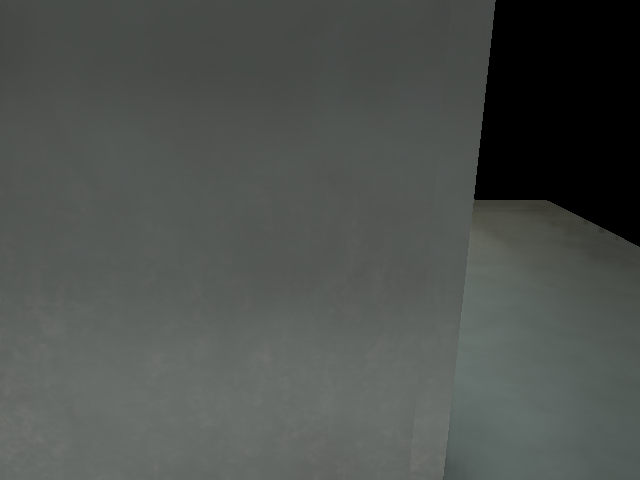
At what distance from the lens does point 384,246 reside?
1446 millimetres

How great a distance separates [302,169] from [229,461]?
83.3cm

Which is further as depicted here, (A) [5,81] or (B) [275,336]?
(B) [275,336]

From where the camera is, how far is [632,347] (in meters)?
3.08

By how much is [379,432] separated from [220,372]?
0.47m

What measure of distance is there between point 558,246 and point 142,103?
426.1cm

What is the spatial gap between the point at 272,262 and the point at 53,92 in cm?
62.7

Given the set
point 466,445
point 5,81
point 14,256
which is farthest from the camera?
point 466,445

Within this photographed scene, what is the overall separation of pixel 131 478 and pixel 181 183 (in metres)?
0.84

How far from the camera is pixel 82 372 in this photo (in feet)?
4.88

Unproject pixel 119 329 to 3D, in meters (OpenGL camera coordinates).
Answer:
(-0.504, -0.225, -1.460)

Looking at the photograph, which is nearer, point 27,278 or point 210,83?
point 210,83

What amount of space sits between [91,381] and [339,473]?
72.0cm

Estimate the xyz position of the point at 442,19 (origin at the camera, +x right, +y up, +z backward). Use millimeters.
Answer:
(274, 494, -1300)

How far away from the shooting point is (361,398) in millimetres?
1568

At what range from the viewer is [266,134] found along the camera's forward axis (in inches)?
52.97

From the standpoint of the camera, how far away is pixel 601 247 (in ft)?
15.85

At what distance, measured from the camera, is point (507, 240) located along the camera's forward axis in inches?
194.70

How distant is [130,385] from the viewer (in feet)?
4.95

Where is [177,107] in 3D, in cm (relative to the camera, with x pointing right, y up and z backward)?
(-32.2, 30.0, -131.3)

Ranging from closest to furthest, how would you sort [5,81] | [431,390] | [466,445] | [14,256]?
[5,81], [14,256], [431,390], [466,445]

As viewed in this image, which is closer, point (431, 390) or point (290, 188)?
point (290, 188)

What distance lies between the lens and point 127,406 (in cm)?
152.4
